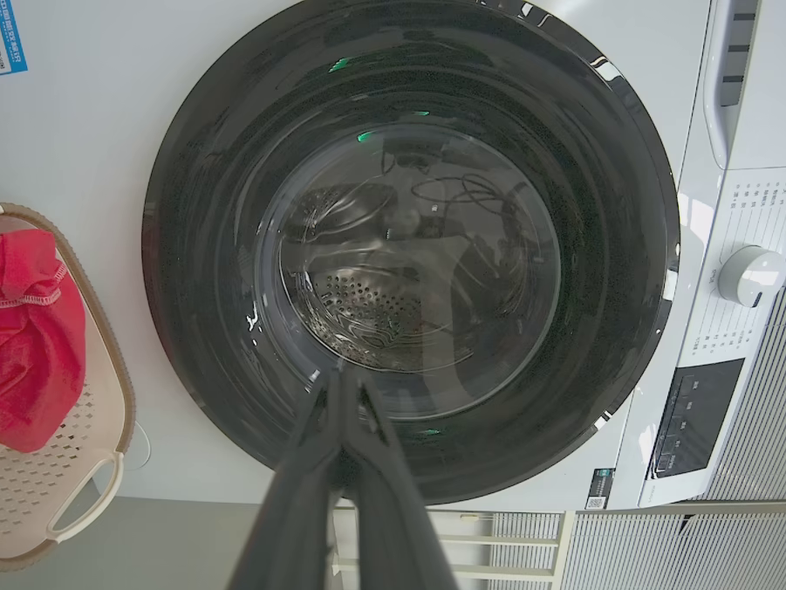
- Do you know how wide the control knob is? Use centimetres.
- Approximately 5.3 centimeters.
